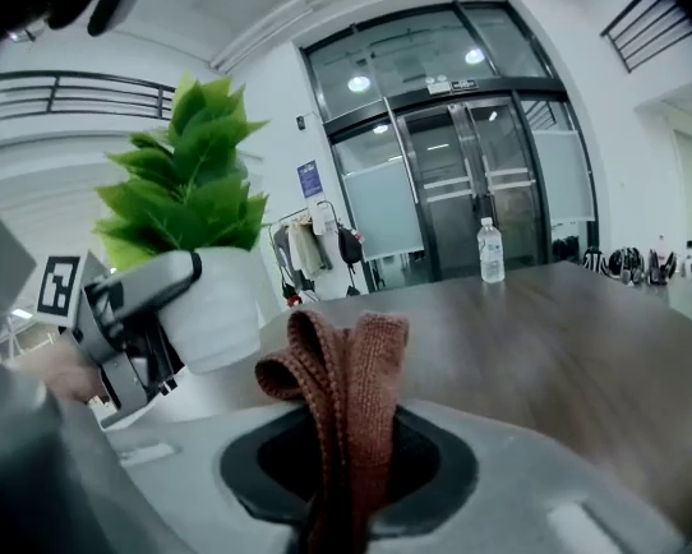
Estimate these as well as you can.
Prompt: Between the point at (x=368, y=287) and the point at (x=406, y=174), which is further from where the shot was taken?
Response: the point at (x=368, y=287)

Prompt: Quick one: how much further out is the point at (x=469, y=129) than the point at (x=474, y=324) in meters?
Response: about 1.5 m

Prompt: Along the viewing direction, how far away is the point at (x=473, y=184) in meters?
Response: about 2.0 m

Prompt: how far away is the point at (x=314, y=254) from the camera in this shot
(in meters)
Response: about 2.3 m

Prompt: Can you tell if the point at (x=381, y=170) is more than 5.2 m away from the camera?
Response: no

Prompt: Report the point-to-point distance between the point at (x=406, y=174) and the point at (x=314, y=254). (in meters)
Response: about 1.5 m

